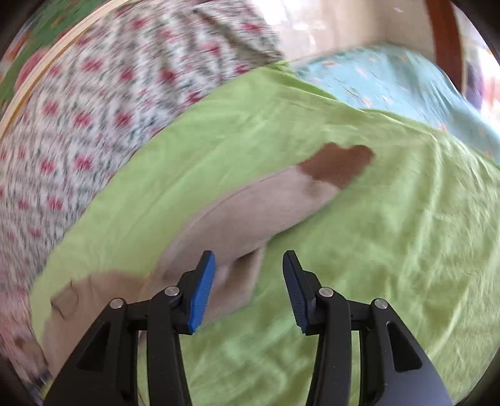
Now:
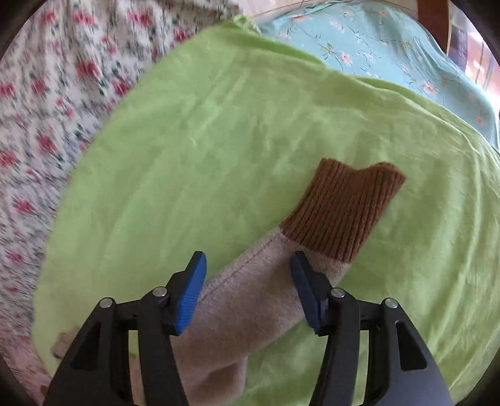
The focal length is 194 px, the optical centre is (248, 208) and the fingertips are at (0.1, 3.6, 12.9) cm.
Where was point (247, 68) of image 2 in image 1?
[285, 99]
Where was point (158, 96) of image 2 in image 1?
[221, 108]
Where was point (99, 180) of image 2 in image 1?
[164, 155]
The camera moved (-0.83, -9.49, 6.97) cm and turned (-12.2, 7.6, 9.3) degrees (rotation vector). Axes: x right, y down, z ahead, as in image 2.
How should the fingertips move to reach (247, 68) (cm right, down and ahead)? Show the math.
Match in image 1: (285, 99)
Lens distortion: too large to triangulate
Depth by eye ≈ 21.9 cm
Right of the camera ≈ -0.1 cm
Down from the camera ≈ -19.4 cm
From the fingertips = (right, down, depth) - fingertips = (-0.1, -19.4, 21.9) - (0.1, 3.6, 12.9) = (-0.2, -23.0, 9.0) cm
Between the fingers? no
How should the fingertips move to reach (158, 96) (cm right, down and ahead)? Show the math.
Match in image 1: (221, 108)
Lens distortion: too large to triangulate
Depth by eye ≈ 22.4 cm
Right of the camera ≈ -13.0 cm
Down from the camera ≈ -16.1 cm
From the fingertips = (right, down, depth) - fingertips = (-13.0, -16.1, 22.4) - (0.1, 3.6, 12.9) = (-13.1, -19.7, 9.5) cm
Between the fingers? no
